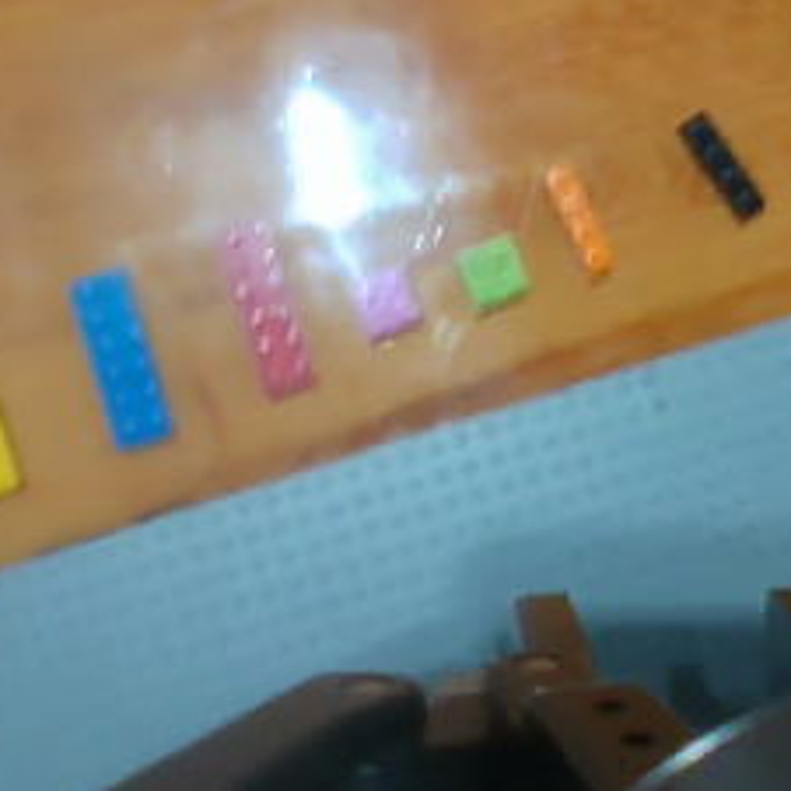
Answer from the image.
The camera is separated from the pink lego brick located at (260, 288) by 45 centimeters.
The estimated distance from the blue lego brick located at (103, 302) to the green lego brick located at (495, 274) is 11 centimeters.
